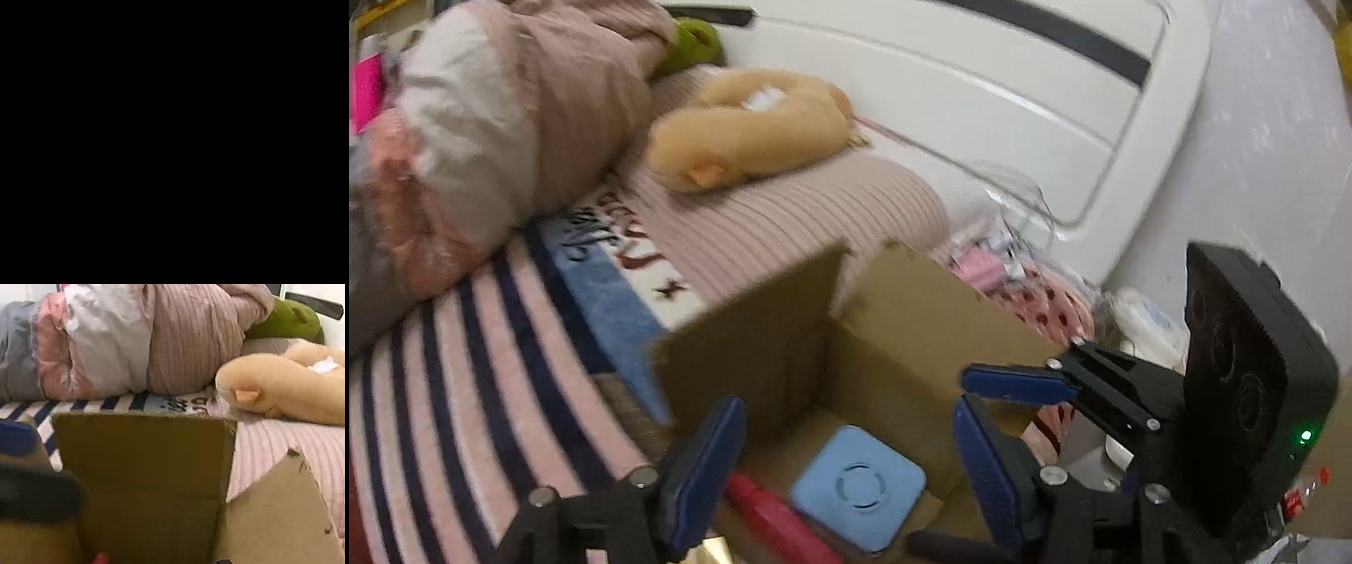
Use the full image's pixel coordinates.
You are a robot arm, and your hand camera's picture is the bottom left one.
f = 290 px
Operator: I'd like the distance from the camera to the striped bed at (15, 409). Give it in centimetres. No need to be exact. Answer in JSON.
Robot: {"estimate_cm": 62}
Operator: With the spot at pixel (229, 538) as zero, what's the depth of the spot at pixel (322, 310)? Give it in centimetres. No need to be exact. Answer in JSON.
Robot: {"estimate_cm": 70}
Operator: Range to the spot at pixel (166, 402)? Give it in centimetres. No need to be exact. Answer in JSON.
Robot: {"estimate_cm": 67}
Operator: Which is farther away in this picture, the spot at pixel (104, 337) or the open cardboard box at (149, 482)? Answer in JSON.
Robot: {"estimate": "spot at pixel (104, 337)"}
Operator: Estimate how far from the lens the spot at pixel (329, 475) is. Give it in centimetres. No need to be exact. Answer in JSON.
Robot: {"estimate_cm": 29}
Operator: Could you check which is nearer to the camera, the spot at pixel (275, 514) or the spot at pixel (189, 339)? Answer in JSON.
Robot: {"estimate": "spot at pixel (275, 514)"}
